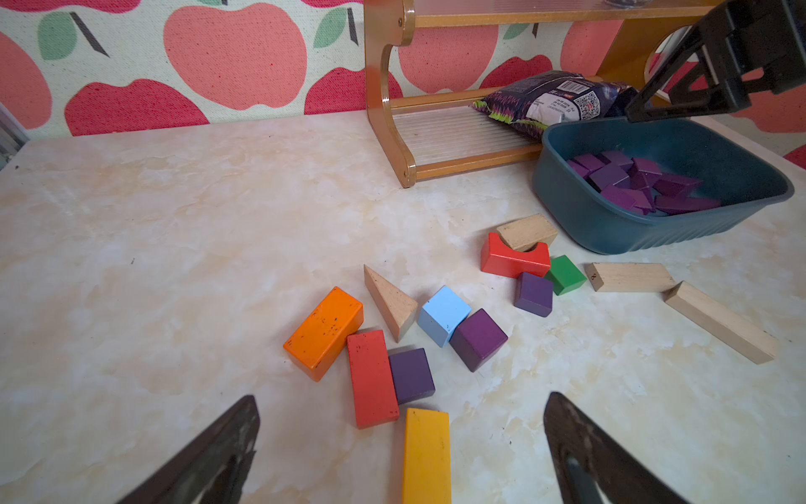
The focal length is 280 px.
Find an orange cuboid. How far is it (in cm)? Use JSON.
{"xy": [315, 345], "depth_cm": 20.5}
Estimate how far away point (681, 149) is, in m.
0.368
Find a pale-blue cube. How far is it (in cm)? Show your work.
Location: (446, 310)
Opposite edges: (427, 333), (458, 297)
Size in the image = √((458 − 427)² + (333 − 297)²) = 48 px
Real size ≈ 3.9 cm
Depth = focal length × real size / size in the image = 280 × 3.9 / 48 = 22.8 cm
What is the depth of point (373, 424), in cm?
19.6
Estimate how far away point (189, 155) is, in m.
0.380
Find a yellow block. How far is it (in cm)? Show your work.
Location: (426, 459)
Opposite edges: (404, 456), (450, 456)
Size in the image = 450 − 404 = 46 px
Real size ≈ 2.9 cm
Depth = focal length × real size / size in the image = 280 × 2.9 / 46 = 17.7 cm
